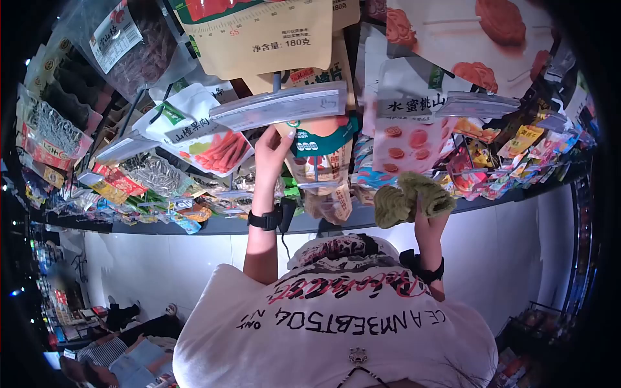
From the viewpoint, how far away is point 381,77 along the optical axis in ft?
0.600

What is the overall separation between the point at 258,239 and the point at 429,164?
14.27 inches

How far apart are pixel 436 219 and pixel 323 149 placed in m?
0.241

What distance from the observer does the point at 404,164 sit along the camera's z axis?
0.324 m

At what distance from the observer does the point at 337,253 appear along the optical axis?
1.458ft

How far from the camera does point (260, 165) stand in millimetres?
343

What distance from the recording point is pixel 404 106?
0.217 m

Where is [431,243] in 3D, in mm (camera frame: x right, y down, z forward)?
(214, 82, 270)

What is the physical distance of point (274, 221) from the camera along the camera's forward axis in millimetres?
371

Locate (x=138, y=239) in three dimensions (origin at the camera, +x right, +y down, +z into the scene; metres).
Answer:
(-1.756, 0.498, 1.568)

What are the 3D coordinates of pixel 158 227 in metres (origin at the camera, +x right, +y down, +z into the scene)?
(-1.310, 0.312, 1.463)

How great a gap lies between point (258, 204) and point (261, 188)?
30mm

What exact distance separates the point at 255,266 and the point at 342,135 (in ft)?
1.008

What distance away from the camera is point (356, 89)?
0.315m

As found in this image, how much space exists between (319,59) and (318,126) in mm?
218

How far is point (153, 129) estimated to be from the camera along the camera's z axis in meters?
0.252

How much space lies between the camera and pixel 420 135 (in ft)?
0.864

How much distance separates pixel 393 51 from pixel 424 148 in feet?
0.568
